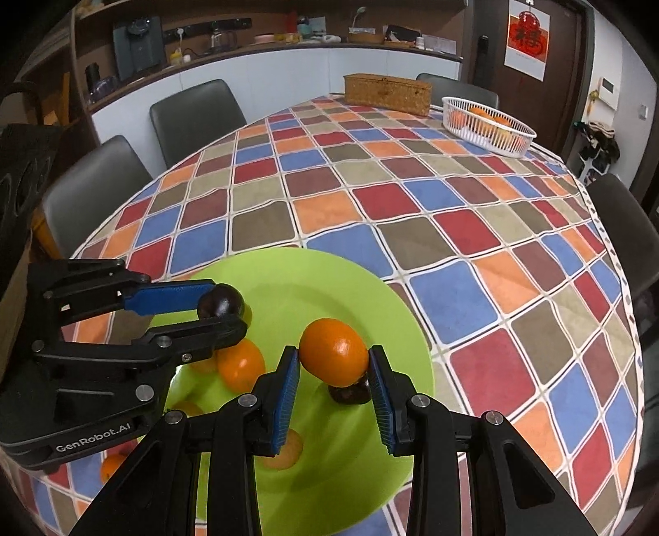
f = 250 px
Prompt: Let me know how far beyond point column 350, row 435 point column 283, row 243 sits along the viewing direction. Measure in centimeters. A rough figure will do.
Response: 11 centimetres

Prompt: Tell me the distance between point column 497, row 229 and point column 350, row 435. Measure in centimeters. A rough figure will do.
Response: 29 centimetres

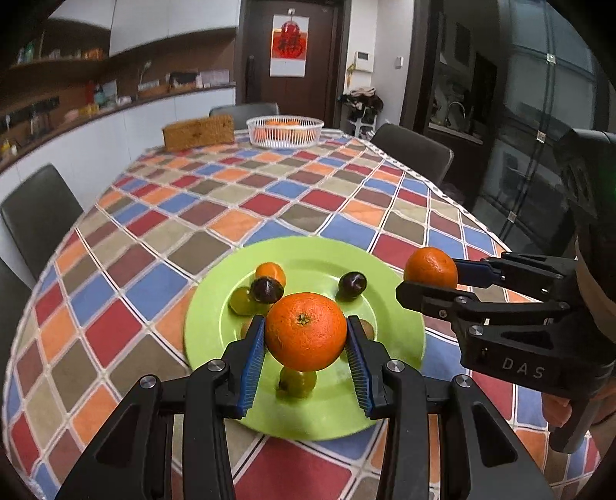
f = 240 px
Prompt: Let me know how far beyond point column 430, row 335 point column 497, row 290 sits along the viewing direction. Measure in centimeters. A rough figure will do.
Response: 5 centimetres

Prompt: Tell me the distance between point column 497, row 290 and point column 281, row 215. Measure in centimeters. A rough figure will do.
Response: 36 centimetres

